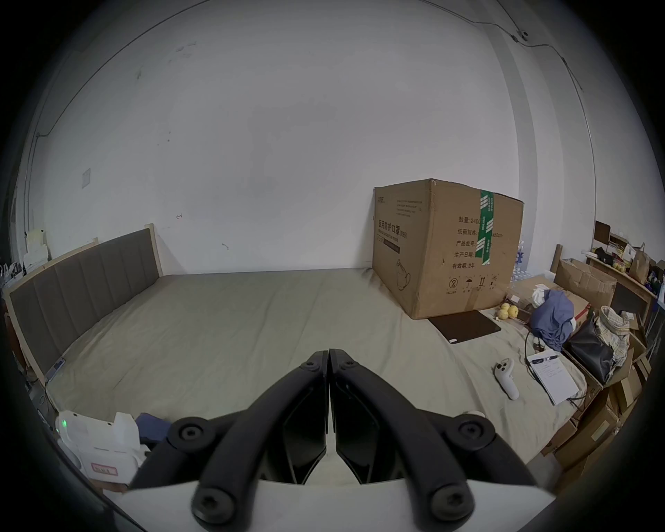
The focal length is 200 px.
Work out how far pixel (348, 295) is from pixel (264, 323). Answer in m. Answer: About 0.39 metres.
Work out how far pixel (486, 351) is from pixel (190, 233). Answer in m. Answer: About 1.60 metres.
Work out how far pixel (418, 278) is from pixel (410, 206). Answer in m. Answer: About 0.27 metres.
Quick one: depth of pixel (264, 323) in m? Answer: About 0.65 metres.
